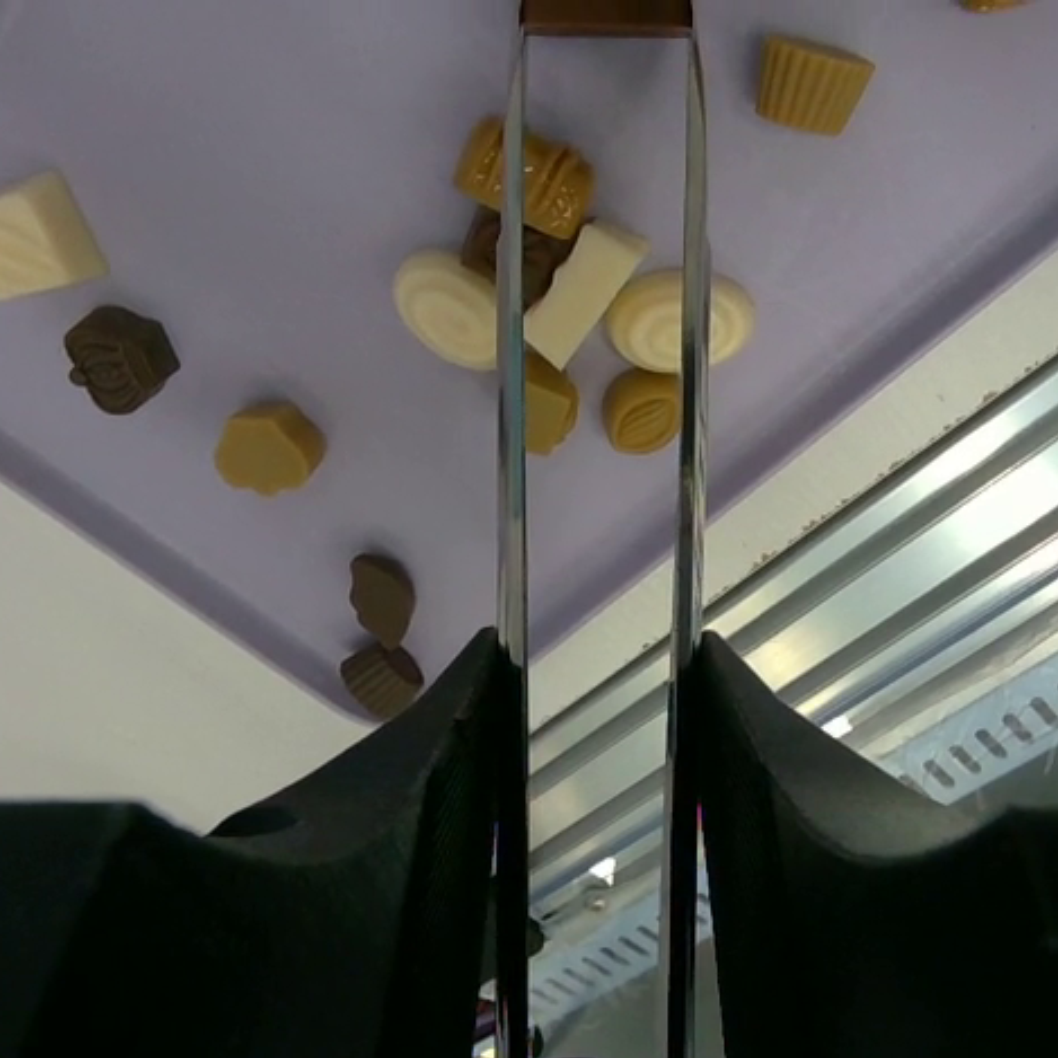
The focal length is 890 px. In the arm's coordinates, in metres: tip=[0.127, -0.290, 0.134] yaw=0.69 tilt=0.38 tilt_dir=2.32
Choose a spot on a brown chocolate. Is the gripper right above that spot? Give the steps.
Brown chocolate: pixel (122, 355)
Going straight down, the gripper lands at: (609, 427)
Gap right in the image ≈ -0.130 m
Gap up in the image ≈ 0.020 m
Image right, in the arm's axes = (cos(yaw), sin(yaw)) = (cos(0.69), sin(0.69)) = (0.771, 0.637)
Image up, in the arm's axes = (-sin(yaw), cos(yaw)) = (-0.637, 0.771)
Move = gap right × image right + gap up × image up = -0.130 × (0.771, 0.637) + 0.020 × (-0.637, 0.771) = (-0.113, -0.067) m
Goal = tip + move = (0.127, -0.290) + (-0.113, -0.067) = (0.014, -0.357) m
Length of the move = √((-0.113)² + (-0.067)²) = 0.131 m
Lined up (within 0.02 m)? 0.131 ≥ 0.02, so no
